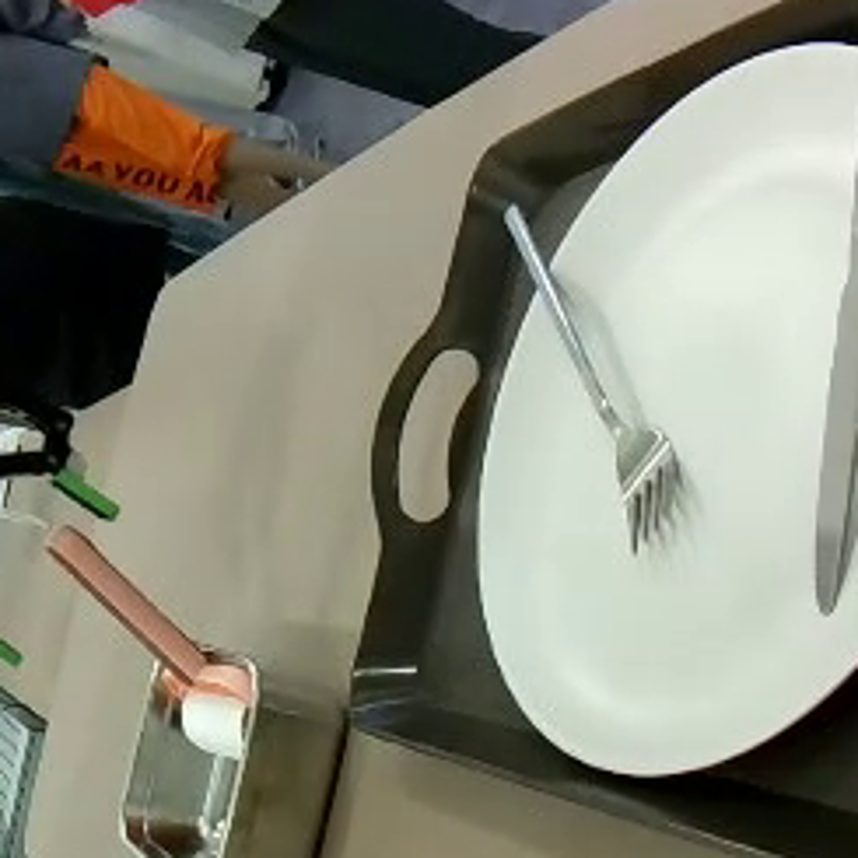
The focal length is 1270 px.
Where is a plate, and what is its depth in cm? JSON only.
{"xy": [663, 660], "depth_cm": 41.5}
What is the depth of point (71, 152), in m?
3.095
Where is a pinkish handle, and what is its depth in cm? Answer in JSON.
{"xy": [141, 618], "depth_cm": 67.3}
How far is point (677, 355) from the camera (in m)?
0.446
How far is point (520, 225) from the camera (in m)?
0.533
